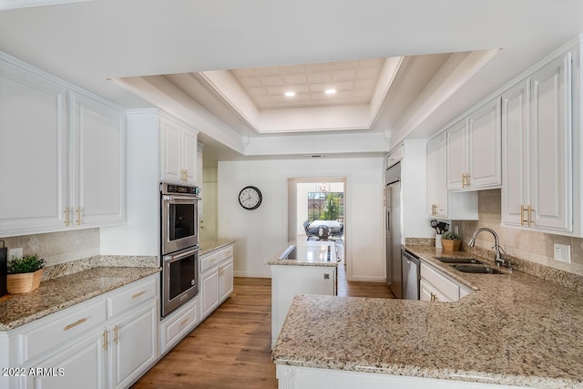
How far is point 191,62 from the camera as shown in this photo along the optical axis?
1754 millimetres

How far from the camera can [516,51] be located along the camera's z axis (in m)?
1.58

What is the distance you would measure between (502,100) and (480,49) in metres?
0.71

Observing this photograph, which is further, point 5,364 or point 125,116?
point 125,116

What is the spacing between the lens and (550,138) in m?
1.59

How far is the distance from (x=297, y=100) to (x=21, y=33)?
302 cm

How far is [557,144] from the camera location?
5.09ft

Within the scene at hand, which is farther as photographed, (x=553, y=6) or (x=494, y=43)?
(x=494, y=43)

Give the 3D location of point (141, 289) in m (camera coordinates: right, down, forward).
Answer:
(-1.20, 0.76, 2.27)

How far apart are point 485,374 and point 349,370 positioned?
428 millimetres

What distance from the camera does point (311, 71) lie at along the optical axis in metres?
3.05

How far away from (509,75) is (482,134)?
0.57 meters

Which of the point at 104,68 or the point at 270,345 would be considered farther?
the point at 270,345

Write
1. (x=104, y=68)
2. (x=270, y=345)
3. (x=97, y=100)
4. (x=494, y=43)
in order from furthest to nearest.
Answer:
1. (x=270, y=345)
2. (x=97, y=100)
3. (x=104, y=68)
4. (x=494, y=43)

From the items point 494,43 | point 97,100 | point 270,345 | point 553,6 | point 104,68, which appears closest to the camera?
point 553,6

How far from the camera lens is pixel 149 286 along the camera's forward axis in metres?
2.38

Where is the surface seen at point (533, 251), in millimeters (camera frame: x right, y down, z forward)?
(1888, 448, 2207)

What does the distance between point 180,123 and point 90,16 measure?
162 centimetres

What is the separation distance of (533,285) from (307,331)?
1741 mm

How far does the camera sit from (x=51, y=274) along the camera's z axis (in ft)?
7.00

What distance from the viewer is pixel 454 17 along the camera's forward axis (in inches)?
51.4

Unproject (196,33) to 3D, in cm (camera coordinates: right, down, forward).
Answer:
(-48, -82, 144)

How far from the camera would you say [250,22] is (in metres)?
1.34
